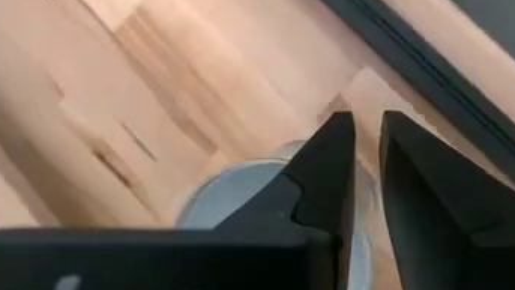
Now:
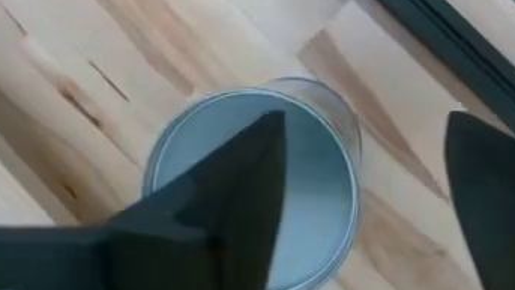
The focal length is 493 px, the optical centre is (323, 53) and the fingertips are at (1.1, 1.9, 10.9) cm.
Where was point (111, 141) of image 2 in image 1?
[139, 201]
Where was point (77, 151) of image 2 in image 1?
[106, 210]
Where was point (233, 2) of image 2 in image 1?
[258, 70]
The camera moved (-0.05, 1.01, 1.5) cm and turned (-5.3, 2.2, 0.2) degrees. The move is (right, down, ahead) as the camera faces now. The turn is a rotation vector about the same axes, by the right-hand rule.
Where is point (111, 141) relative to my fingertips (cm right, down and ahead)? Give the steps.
In image 1: (139, 201)
Lens distortion: small
With the camera's turn undone = (139, 201) rotated by (5.3, -2.2, -0.2) degrees = (122, 155)
Shift in y = 155 - 141 = 14 px
Pixels from centre = 155 - 53 = 102 px
Depth = (focal length * move down - pixels from centre * move ahead) / shift = (493 * 1.01 - 102 * 1.5) / 14 = (497.93 - 153) / 14 = 344.93 / 14 = 24.6 cm
Right of the camera: about -10.7 cm
Down from the camera: about 4.5 cm
From the fingertips = (right, down, depth) - fingertips = (-10.7, 4.5, 24.6) - (1.1, 1.9, 10.9) = (-11.8, 2.6, 13.7) cm
Would the fingertips close on that exact spot? no
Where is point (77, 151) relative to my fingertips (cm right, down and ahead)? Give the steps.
In image 1: (106, 210)
Lens distortion: small
With the camera's turn undone = (106, 210) rotated by (5.3, -2.2, -0.2) degrees = (89, 164)
Shift in y = 164 - 151 = 13 px
Pixels from centre = 164 - 53 = 111 px
Depth = (focal length * move down - pixels from centre * move ahead) / shift = (493 * 1.01 - 111 * 1.5) / 13 = (497.93 - 166.5) / 13 = 331.43 / 13 = 25.5 cm
Right of the camera: about -12.9 cm
Down from the camera: about 5.1 cm
From the fingertips = (right, down, depth) - fingertips = (-12.9, 5.1, 25.5) - (1.1, 1.9, 10.9) = (-14.0, 3.2, 14.6) cm
Would the fingertips close on that exact spot? no
